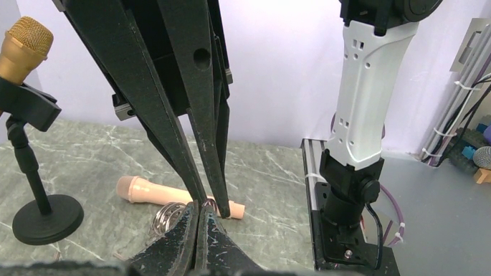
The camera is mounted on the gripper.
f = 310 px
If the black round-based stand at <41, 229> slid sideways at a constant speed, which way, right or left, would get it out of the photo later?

right

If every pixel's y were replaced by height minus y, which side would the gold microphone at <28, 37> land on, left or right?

left

